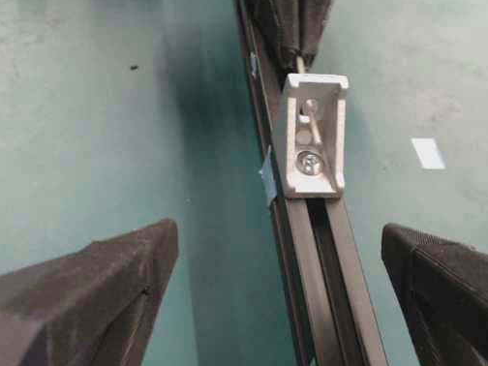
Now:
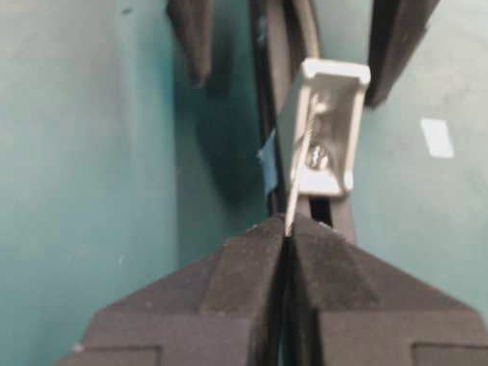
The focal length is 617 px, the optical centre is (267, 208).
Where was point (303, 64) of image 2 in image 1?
[287, 77]
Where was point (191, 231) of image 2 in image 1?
[203, 249]
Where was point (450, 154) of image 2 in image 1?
[442, 167]
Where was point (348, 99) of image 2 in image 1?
[332, 107]
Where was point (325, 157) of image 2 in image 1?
[318, 163]
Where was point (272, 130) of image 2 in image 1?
[268, 147]
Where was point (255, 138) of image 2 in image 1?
[256, 162]
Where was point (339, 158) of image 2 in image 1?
[330, 161]
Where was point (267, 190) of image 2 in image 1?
[269, 202]
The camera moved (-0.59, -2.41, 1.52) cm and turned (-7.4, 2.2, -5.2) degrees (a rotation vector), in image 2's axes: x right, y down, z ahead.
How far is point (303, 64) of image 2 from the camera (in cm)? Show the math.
Match in image 1: (287, 77)
Lens distortion: small
Without the rotation = (287, 77) rotated by (7.4, -2.2, 5.2) degrees = (280, -7)
Disparity in y = -7 - 64 = -71 px
Pixels from centre = -7 - 208 = -215 px
Depth = (focal length × move down - pixels from centre × move ahead) / disparity = (617 × (-2.41) - (-215) × 1.52) / (-71) = (-1486.97 - (-326.8)) / (-71) = -1160.17 / (-71) = 16.3 cm
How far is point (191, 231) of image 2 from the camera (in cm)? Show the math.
Match in image 1: (203, 249)
Lens distortion: small
Without the rotation = (203, 249) rotated by (7.4, -2.2, 5.2) degrees = (179, 162)
Disparity in y = 162 - 231 = -69 px
Pixels from centre = 162 - 208 = -46 px
Depth = (focal length × move down - pixels from centre × move ahead) / disparity = (617 × (-2.41) - (-46) × 1.52) / (-69) = (-1486.97 - (-69.92)) / (-69) = -1417.05 / (-69) = 20.5 cm
